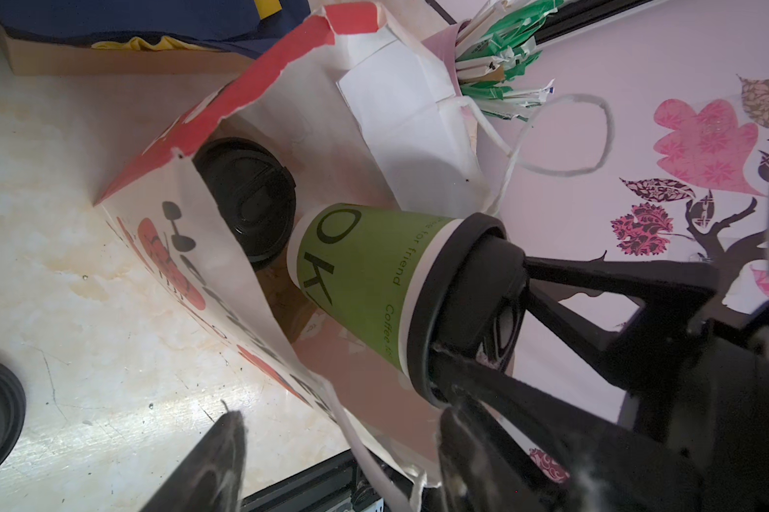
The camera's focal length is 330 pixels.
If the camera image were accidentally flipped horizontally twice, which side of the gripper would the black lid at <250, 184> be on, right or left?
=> left
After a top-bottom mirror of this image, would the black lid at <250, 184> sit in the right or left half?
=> left
